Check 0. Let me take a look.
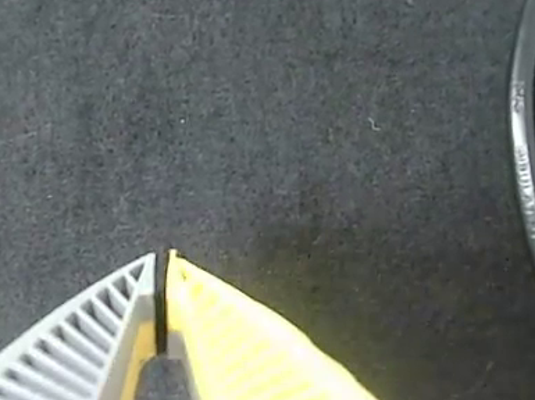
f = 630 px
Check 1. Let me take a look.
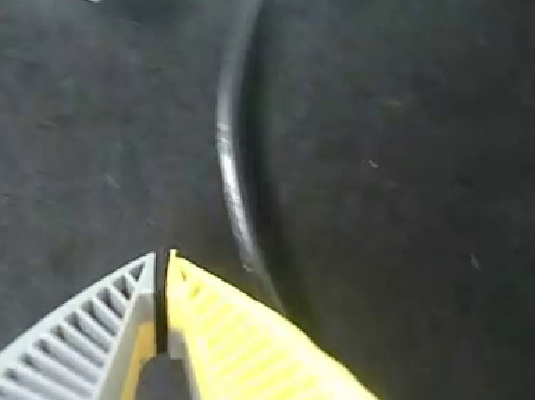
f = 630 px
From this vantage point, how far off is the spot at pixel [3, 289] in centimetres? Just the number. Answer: 14.5
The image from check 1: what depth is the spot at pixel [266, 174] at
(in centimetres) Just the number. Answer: 15.1
